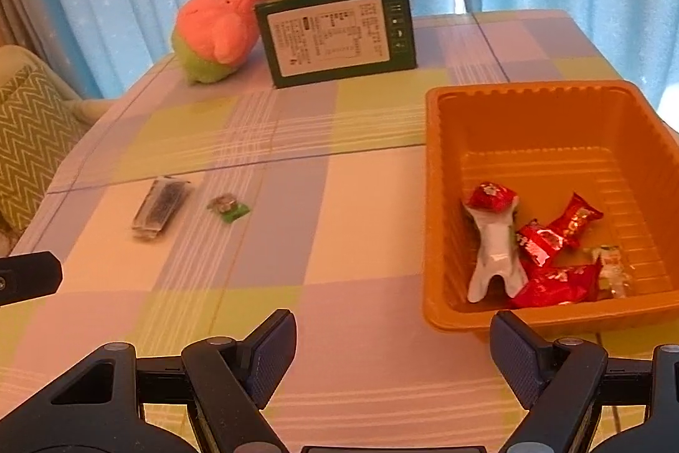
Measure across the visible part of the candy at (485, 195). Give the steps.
Actual span ≈ 3.7 cm
Edge pixels: (470, 193), (513, 200)
Span in the image = √((513 - 470)² + (200 - 193)²) = 44 px
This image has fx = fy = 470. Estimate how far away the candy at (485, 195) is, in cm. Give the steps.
Distance = focal length · actual span / span in the image = 470 · 3.7 / 44 = 39.5 cm
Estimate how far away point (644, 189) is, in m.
0.371
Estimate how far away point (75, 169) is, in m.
0.562
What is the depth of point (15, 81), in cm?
100.3
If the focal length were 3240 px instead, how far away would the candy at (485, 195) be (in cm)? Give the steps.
Distance = focal length · actual span / span in the image = 3240 · 3.7 / 44 = 272.5 cm
